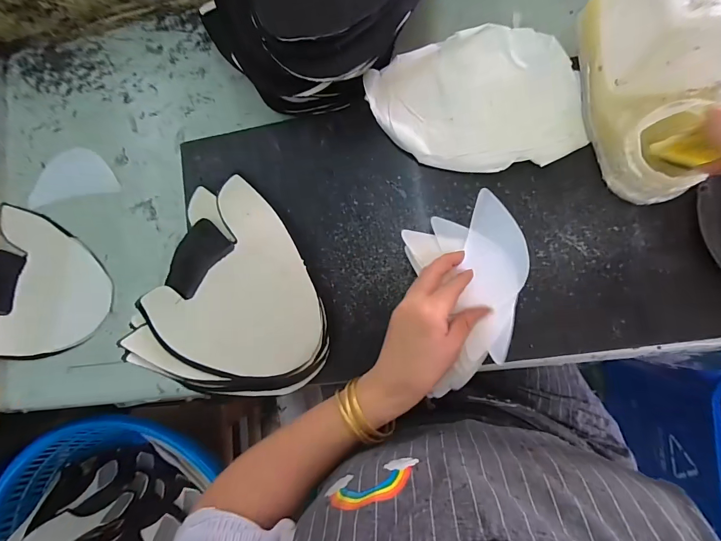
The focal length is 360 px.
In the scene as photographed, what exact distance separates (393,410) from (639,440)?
36.41 inches

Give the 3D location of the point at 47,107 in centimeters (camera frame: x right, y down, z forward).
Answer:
(-44.6, -23.2, 50.7)

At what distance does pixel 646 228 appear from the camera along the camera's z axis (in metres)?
0.342

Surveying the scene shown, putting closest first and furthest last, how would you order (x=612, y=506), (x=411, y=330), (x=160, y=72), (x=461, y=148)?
(x=612, y=506) → (x=411, y=330) → (x=461, y=148) → (x=160, y=72)

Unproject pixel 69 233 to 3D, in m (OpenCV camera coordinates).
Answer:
(-0.391, -0.049, 0.478)

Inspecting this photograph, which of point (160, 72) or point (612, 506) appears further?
point (160, 72)

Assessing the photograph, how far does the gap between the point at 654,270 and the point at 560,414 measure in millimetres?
191

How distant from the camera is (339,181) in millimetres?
396

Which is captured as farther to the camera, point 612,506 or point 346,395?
point 346,395

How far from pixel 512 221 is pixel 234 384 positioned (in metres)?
0.336

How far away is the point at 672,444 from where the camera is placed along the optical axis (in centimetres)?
73.1

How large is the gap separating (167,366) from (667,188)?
20.25 inches

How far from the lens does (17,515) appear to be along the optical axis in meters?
0.683

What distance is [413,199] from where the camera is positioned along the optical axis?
379 mm

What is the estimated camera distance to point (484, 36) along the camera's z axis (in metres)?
0.374

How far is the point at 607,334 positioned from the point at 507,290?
0.327ft

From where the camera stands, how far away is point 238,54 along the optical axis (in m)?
0.388

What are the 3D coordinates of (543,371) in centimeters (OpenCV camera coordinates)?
(22.1, 12.2, 43.0)

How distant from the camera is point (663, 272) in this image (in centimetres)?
33.8

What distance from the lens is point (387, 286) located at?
375mm

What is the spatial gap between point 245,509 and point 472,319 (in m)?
0.254

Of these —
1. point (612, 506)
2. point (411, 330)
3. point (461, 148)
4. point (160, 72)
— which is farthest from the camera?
point (160, 72)

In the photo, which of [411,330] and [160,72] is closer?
[411,330]
